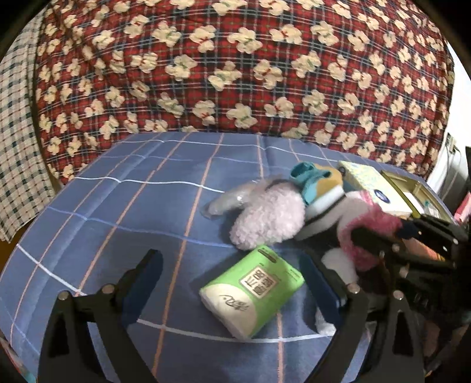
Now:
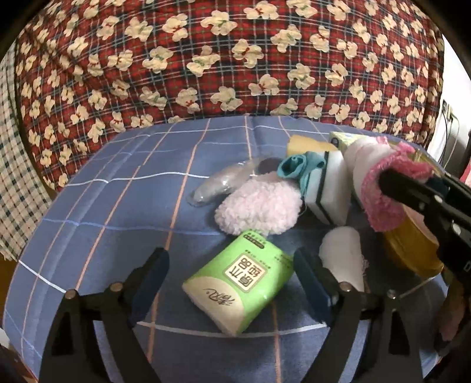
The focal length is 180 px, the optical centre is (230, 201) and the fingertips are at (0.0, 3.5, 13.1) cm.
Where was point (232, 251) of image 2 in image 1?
[247, 263]
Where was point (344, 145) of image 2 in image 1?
[350, 175]
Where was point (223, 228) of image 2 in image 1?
[239, 243]
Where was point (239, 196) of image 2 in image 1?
[253, 210]
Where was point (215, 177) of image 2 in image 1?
[230, 192]
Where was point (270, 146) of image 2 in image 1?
[280, 168]
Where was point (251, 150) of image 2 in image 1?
[263, 171]
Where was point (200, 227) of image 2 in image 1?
[214, 239]
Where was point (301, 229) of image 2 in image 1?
[308, 249]
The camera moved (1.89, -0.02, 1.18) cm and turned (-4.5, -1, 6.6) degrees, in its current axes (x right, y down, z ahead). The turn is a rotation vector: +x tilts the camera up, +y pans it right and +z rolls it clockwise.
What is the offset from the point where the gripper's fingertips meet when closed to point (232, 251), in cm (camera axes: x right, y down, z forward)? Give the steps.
Match in image 1: (247, 263)
Lens distortion: small
Without the rotation = (247, 263) rotated by (4.5, 1, -6.6) degrees = (256, 245)
Shift in x = 256 - 232 = 24 px
Pixels from centre = 256 - 230 = 26 px
Depth = (focal length × move right - pixels from centre × move ahead) / shift = (180 × 1.89 - 26 × 1.18) / 24 = (340.2 - 30.68) / 24 = 309.52 / 24 = 12.9 cm
Right of the camera = (x - centre x) × depth / focal length = (232 - 230) × 12.9 / 180 = 0.1 cm
Down from the camera = (y - centre y) × depth / focal length = (251 - 201) × 12.9 / 180 = 3.6 cm
Offset = (right, down, depth) - fingertips = (0.1, 3.6, 12.9) - (0.0, 3.5, 13.1) = (0.1, 0.1, -0.2) cm
Between the fingers? yes
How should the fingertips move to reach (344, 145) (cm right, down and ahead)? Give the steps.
Match in image 1: (350, 175)
Lens distortion: too large to triangulate
Estimated depth ≈ 20.5 cm
Right of the camera ≈ 15.8 cm
Down from the camera ≈ -7.7 cm
Offset = (right, down, depth) - fingertips = (15.8, -7.7, 20.5) - (0.0, 3.5, 13.1) = (15.8, -11.2, 7.4) cm
Between the fingers? no
